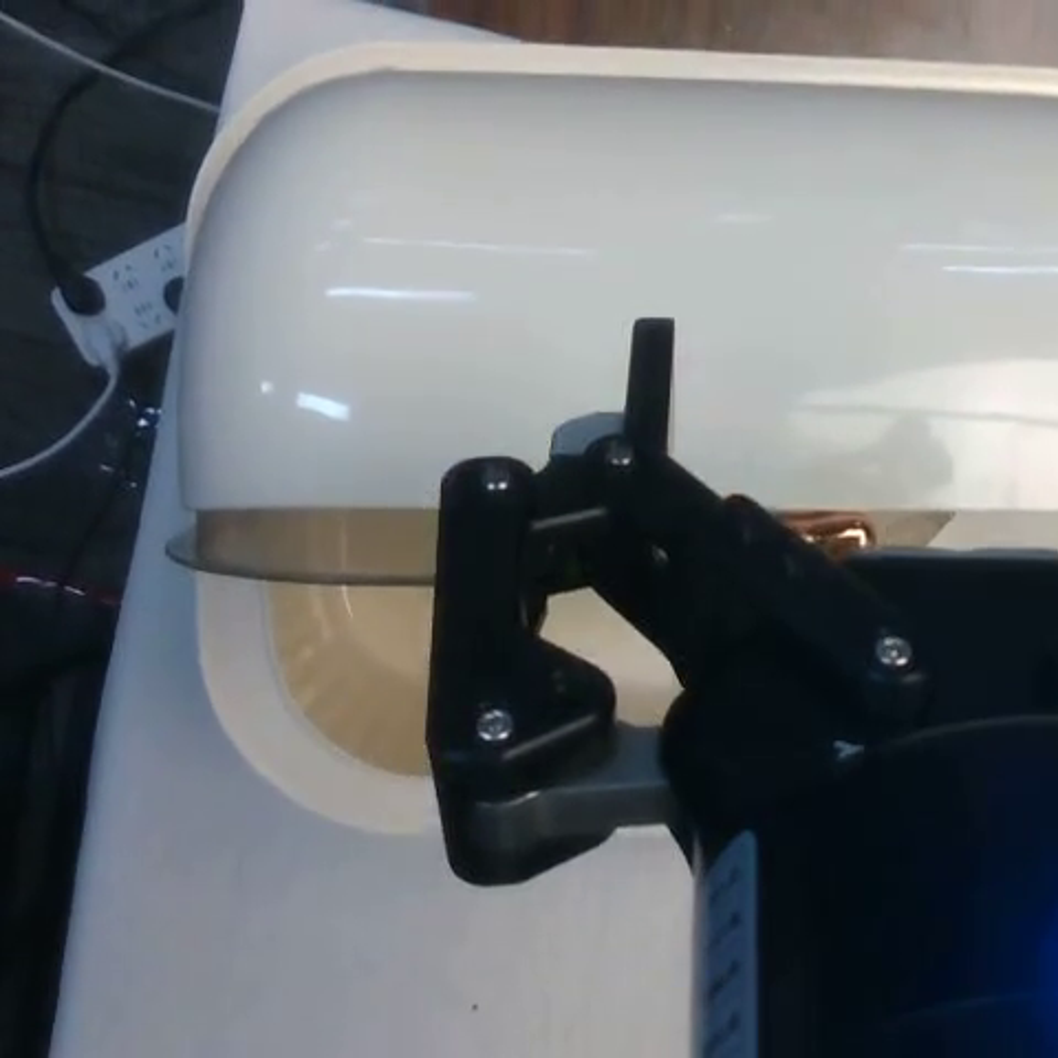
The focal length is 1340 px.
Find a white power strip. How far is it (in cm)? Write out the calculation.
Position in the image: (135, 318)
Opposite edges: (113, 258), (156, 337)
Apparent size = sqrt((156 - 113)**2 + (337 - 258)**2) = 90 px
Physical size ~ 8.9 cm
Distance from the camera = focal length * physical size / apparent size = 1340 * 8.9 / 90 = 132.5 cm
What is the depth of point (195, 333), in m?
0.334
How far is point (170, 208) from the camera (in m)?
1.373
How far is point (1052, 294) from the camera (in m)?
0.332
